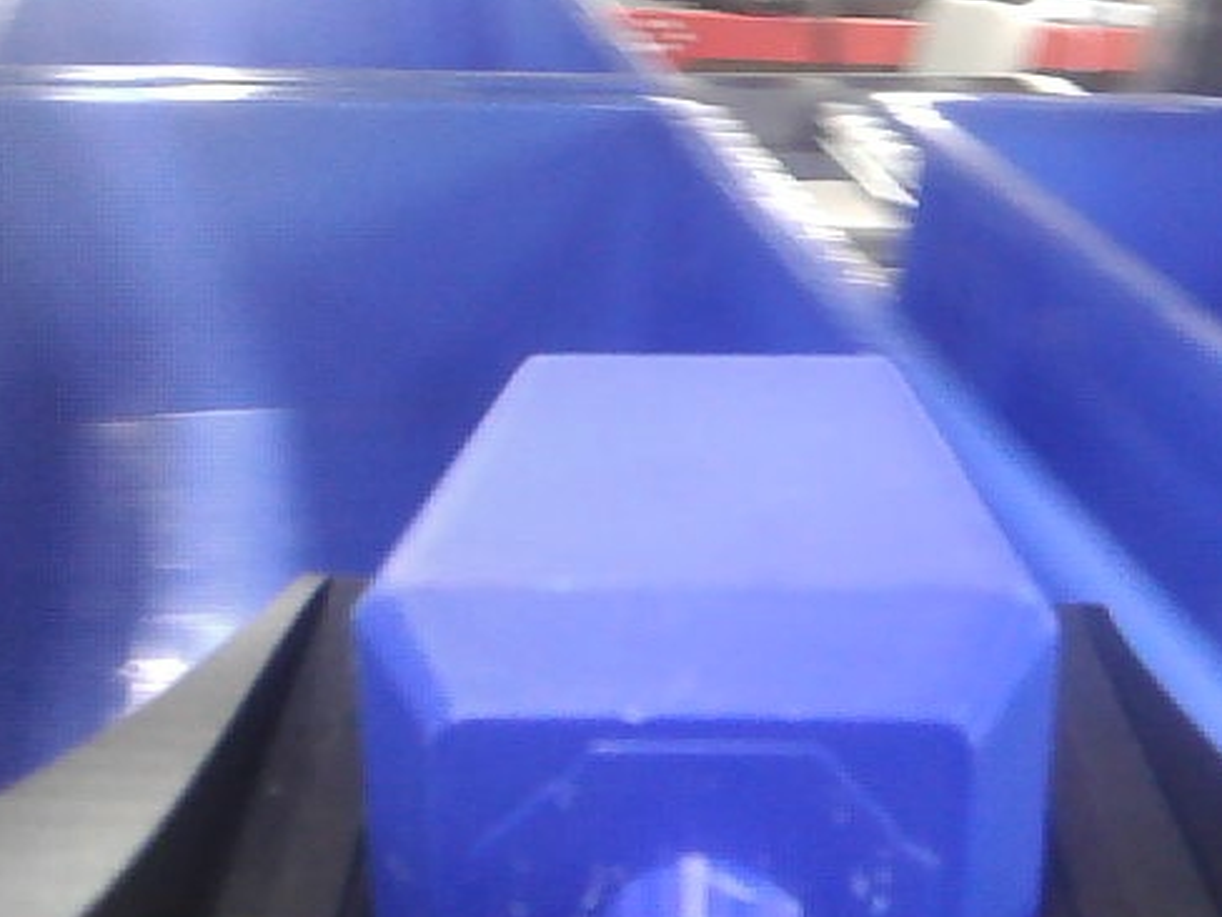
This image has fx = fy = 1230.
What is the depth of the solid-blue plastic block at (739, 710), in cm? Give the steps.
True span ≈ 4.3 cm
Endpoints: (361, 710), (1050, 710)
Apparent span = 1050 − 361 = 689 px
Depth = focal length × true span / apparent span = 1230 × 4.3 / 689 = 7.7 cm
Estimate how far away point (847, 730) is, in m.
0.07
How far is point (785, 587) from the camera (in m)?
0.08
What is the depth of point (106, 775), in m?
0.08
